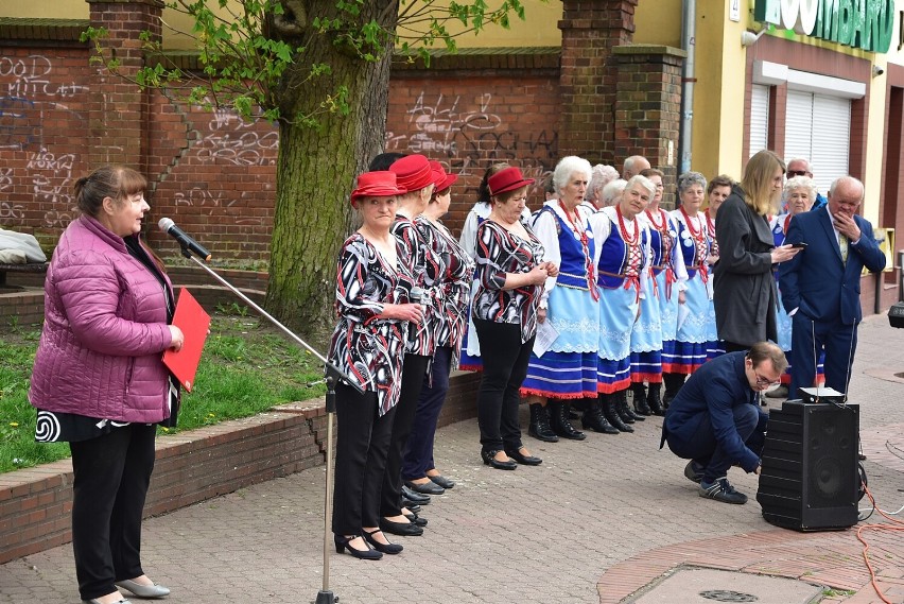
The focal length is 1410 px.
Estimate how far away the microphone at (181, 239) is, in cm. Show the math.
Edges: (159, 219), (209, 261)
Real span across the view ≈ 27.0 cm
Apparent span = √((209 - 159)² + (261 - 219)²) = 65 px
Distance = focal length × real span / apparent span = 1410 × 27.0 / 65 = 585.7 cm
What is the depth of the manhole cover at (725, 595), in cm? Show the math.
Edges: (699, 595), (757, 597)
Real span across the view ≈ 26.9 cm
Apparent span = √((757 - 699)² + (597 - 595)²) = 58 px
Distance = focal length × real span / apparent span = 1410 × 26.9 / 58 = 653.9 cm
